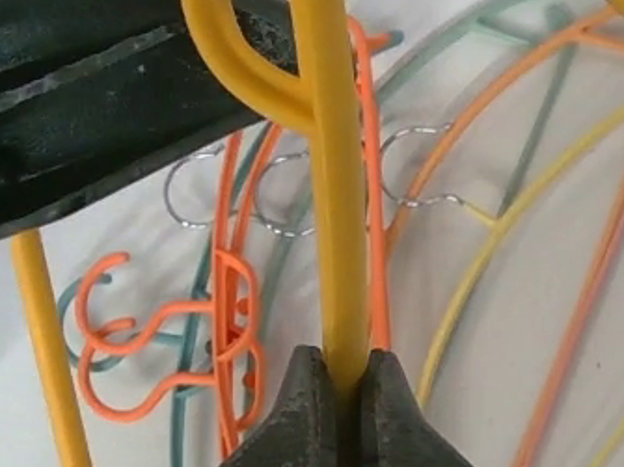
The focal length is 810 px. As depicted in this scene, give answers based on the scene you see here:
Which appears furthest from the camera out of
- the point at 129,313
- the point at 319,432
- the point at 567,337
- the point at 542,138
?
the point at 129,313

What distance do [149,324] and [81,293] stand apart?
0.048 m

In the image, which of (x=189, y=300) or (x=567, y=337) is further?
(x=189, y=300)

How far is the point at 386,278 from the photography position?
1.500ft

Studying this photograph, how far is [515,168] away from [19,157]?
35.3cm

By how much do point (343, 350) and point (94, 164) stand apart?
2.60 inches

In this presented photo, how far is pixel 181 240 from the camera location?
1.653 ft

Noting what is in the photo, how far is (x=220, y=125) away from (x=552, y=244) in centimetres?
32.4

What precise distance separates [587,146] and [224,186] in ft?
0.687

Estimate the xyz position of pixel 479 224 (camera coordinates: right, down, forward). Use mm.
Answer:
(97, -5, 460)

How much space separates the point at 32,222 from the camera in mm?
159

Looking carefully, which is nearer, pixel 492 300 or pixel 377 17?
pixel 492 300

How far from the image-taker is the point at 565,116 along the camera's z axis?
0.463m

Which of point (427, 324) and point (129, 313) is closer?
point (427, 324)

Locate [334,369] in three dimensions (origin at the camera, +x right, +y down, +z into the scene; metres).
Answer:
(0.004, 0.021, 0.124)

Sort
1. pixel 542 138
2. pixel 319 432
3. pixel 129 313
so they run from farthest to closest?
pixel 129 313 > pixel 542 138 > pixel 319 432

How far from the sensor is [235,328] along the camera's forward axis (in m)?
0.453

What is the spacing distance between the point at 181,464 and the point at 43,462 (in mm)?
91

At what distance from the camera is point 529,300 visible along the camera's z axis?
0.441 metres

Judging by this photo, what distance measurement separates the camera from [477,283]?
1.479 feet

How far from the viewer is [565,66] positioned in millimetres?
470

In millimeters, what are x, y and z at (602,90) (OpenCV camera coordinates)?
(169, -83, 461)

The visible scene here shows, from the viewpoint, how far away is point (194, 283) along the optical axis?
48.5 centimetres
